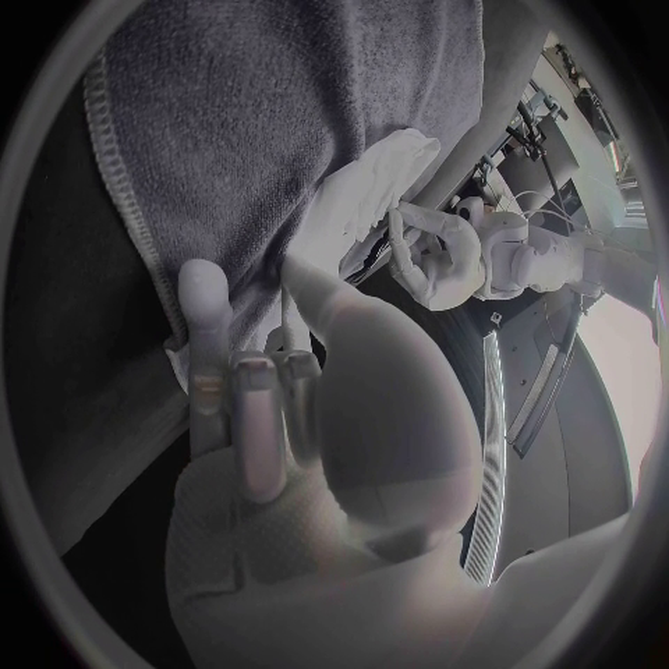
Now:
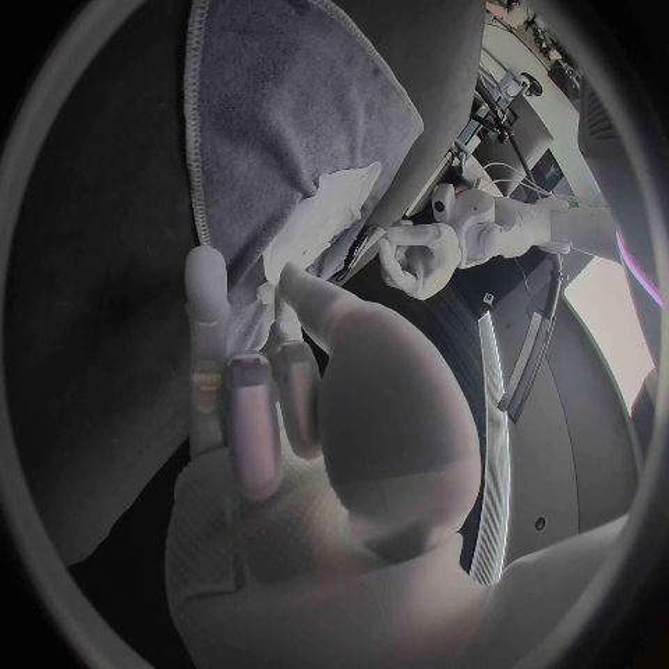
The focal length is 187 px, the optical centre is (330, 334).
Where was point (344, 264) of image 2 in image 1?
[364, 264]
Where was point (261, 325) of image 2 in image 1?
[255, 336]
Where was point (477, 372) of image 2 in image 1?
[480, 392]
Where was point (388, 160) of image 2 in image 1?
[440, 143]
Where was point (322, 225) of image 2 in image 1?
[354, 206]
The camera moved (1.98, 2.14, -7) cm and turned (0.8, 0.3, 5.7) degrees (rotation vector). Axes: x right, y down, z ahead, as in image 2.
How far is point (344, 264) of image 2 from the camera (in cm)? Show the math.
In image 1: (364, 264)
Lens distortion: too large to triangulate
Depth ≈ 43.1 cm
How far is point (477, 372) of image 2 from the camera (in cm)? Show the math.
In image 1: (480, 392)
Lens distortion: too large to triangulate
Depth ≈ 153.5 cm
